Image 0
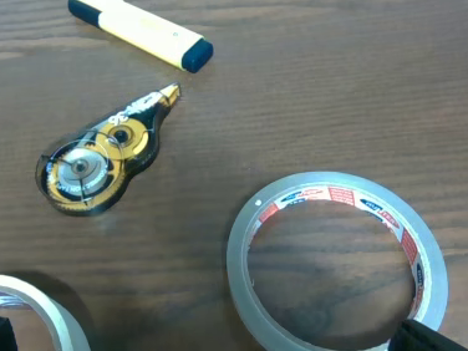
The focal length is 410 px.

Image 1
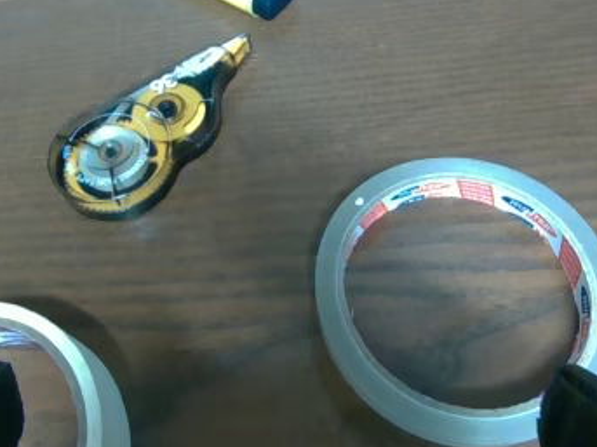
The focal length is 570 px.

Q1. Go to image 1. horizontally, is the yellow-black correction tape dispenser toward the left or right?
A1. left

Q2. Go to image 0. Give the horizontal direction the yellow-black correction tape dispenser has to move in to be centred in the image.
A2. right

